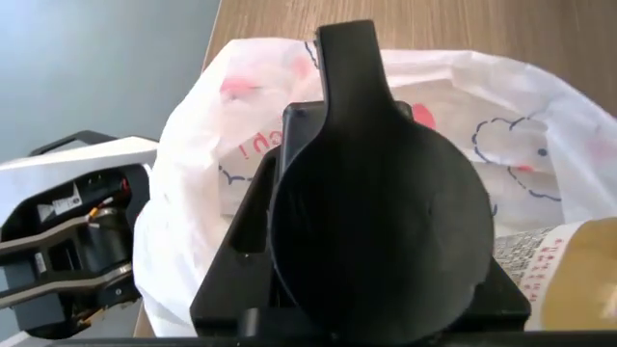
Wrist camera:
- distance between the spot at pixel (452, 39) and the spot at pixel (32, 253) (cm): 88.1
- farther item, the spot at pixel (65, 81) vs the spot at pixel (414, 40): spot at pixel (65, 81)
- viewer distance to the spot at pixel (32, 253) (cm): 67.8
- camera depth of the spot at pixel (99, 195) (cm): 80.1
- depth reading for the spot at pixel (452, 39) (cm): 28.6
